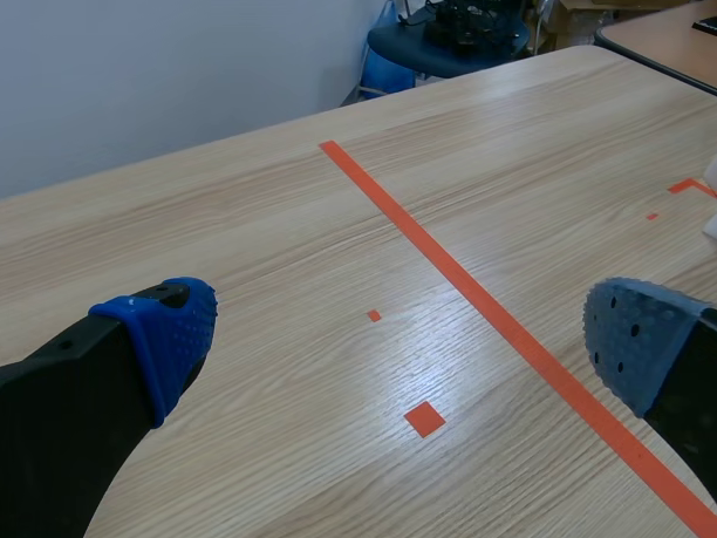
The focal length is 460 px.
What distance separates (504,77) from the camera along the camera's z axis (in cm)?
64.0

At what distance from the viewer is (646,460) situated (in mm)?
277

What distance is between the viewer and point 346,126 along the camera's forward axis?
0.540m

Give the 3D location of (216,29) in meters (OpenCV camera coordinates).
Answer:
(-0.342, -0.575, 1.116)

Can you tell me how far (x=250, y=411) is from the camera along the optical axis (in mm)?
294

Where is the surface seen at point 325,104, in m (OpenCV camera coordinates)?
(-0.117, -0.576, 1.631)

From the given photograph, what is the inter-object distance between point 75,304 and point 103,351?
1.048 ft

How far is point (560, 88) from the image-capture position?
626 millimetres

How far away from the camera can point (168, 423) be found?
286 millimetres

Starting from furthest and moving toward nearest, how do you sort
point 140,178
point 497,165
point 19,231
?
point 497,165
point 140,178
point 19,231

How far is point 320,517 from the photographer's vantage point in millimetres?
251

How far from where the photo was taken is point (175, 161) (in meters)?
0.479

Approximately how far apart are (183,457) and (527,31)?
5.613 ft

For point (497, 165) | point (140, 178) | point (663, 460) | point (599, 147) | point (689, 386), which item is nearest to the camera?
point (689, 386)

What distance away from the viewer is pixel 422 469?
27.1 centimetres

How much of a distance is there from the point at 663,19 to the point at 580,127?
18.54 inches

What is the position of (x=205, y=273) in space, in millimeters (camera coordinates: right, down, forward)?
(-124, 4, 374)

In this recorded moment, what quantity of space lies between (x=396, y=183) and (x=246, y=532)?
1.095 ft

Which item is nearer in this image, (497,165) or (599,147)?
(497,165)

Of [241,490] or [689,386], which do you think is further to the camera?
[241,490]

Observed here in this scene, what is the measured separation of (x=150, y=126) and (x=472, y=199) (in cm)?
89.1

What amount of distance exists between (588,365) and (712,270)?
176 mm

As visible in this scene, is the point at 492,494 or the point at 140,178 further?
the point at 140,178
